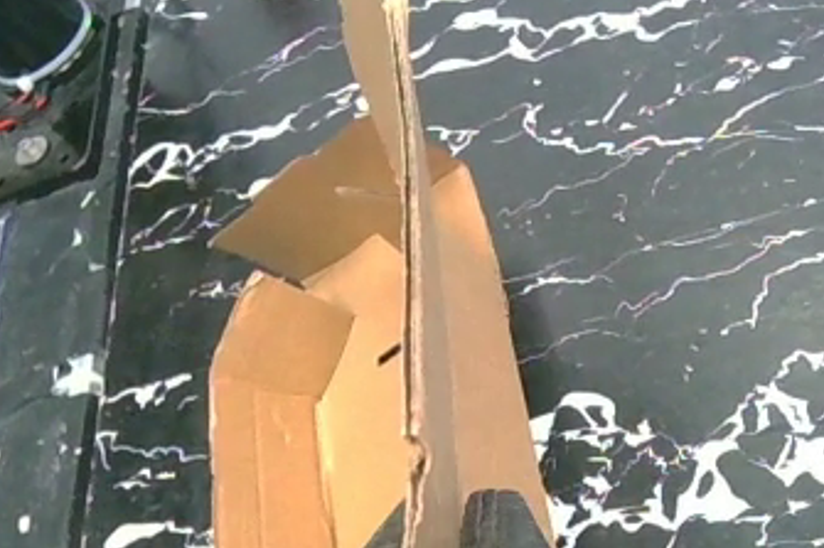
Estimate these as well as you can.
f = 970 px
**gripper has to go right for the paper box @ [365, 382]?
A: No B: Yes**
A

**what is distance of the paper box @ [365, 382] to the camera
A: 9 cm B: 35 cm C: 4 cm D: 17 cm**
B

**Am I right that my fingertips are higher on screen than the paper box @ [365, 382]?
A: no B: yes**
A

